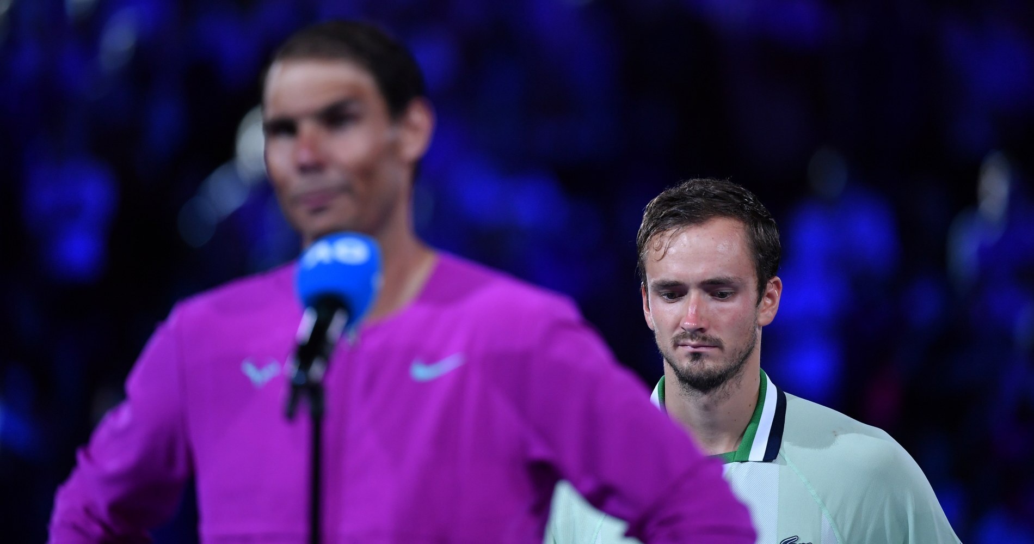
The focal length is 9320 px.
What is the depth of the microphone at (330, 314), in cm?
929.7
